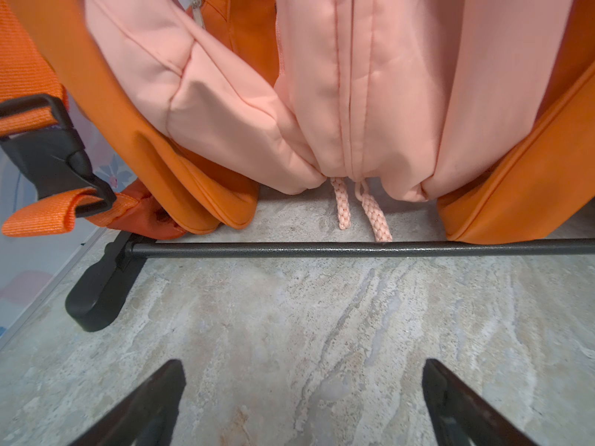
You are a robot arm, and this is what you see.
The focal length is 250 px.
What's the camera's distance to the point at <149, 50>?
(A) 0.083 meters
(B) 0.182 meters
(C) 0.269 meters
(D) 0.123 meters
(D) 0.123 meters
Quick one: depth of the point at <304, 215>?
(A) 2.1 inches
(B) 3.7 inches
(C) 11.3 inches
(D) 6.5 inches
(C) 11.3 inches
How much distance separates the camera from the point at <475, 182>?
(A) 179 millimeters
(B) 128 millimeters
(A) 179 millimeters
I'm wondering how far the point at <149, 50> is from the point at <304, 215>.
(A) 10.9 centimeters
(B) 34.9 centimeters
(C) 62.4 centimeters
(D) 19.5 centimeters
(D) 19.5 centimeters
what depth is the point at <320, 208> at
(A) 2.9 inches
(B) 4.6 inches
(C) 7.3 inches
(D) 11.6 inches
(D) 11.6 inches
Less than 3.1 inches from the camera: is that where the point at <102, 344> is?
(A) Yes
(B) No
(B) No
